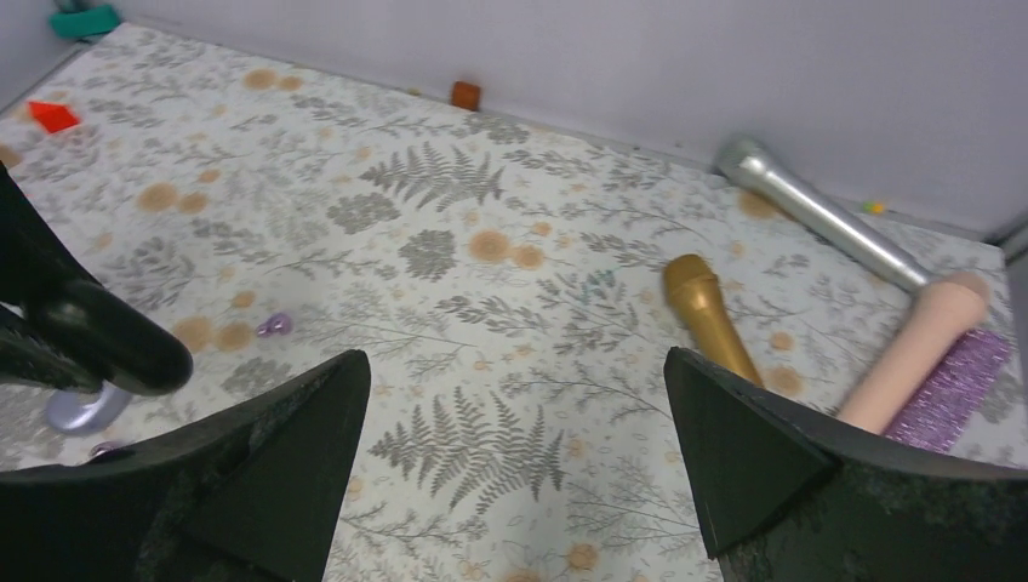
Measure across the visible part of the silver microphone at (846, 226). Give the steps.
Physical size ~ 24.0 cm
Edge pixels: (722, 147), (931, 281)
Size in pixels = sqrt((931 - 722)**2 + (281 - 147)**2) = 248 px
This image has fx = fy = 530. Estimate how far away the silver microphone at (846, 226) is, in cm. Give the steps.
Distance from the camera = focal length * physical size / size in pixels = 530 * 24.0 / 248 = 51.3 cm
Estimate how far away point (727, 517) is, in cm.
10.6
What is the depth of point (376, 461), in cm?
42.0
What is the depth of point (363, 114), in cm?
62.2
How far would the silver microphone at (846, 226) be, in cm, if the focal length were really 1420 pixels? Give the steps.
Distance from the camera = focal length * physical size / size in pixels = 1420 * 24.0 / 248 = 137.4 cm
